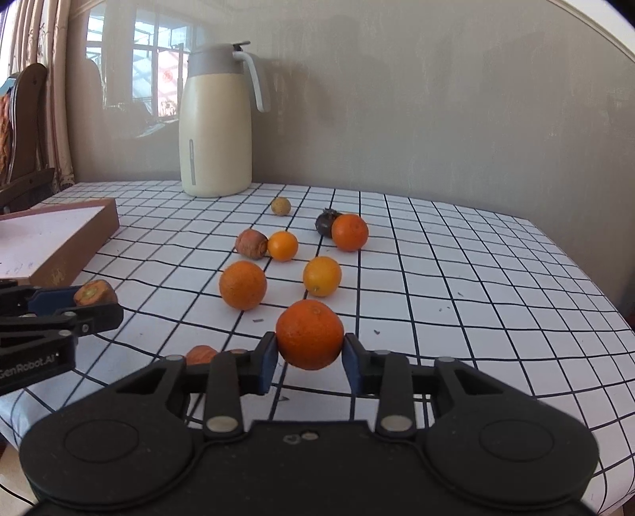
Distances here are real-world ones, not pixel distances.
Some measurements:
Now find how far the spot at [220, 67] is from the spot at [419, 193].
44.9 cm.
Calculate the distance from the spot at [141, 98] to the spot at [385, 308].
71.2 cm.
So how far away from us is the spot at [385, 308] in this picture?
25.8 cm.
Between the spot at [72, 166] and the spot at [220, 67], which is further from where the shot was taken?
The spot at [72, 166].
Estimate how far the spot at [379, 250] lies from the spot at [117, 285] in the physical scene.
30.2 cm.
